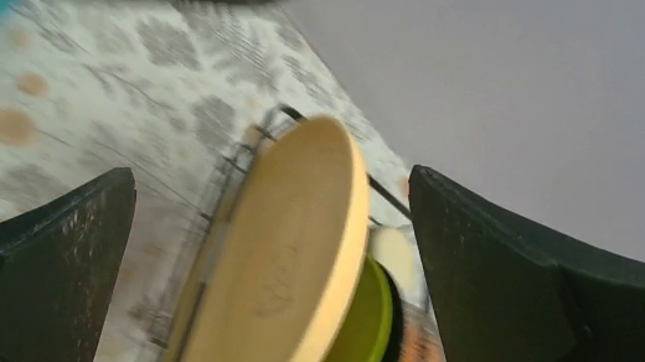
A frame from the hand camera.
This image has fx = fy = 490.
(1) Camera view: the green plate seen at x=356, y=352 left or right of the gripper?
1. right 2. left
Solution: 1
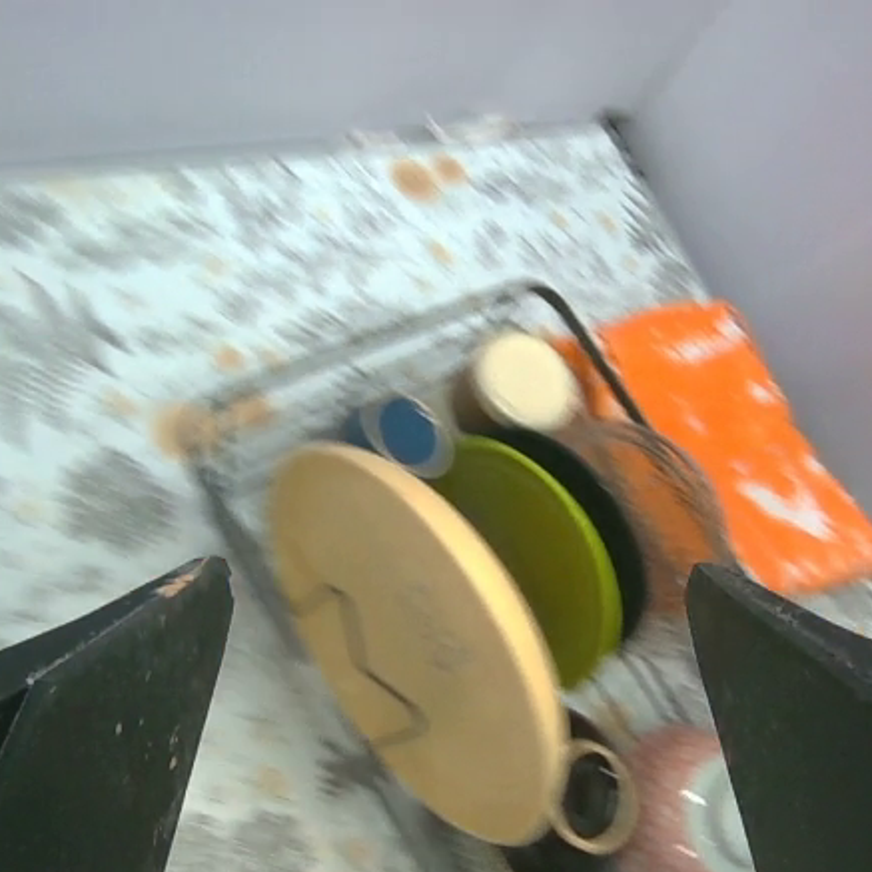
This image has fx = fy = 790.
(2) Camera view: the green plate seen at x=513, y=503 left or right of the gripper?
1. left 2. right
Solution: 2
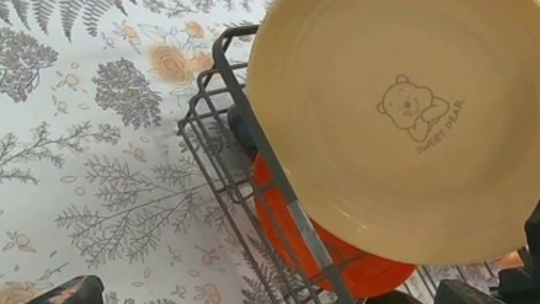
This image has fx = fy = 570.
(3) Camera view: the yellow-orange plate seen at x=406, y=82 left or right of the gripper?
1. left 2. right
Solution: 2
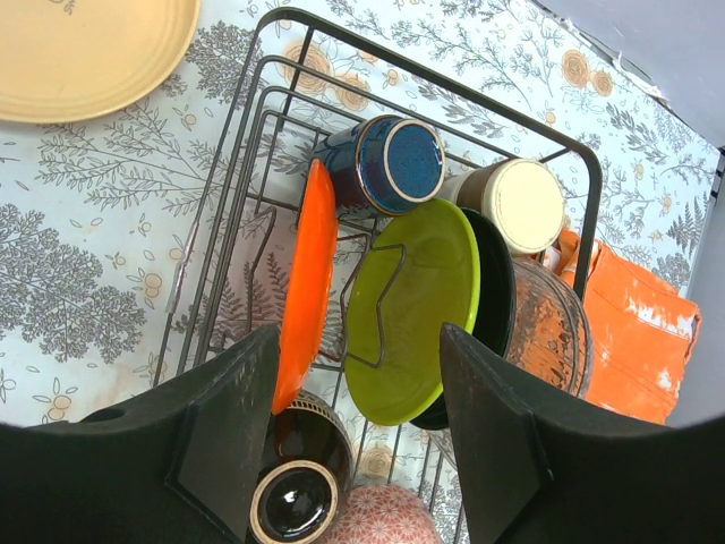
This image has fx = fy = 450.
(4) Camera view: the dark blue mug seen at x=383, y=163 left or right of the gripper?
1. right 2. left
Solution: 1
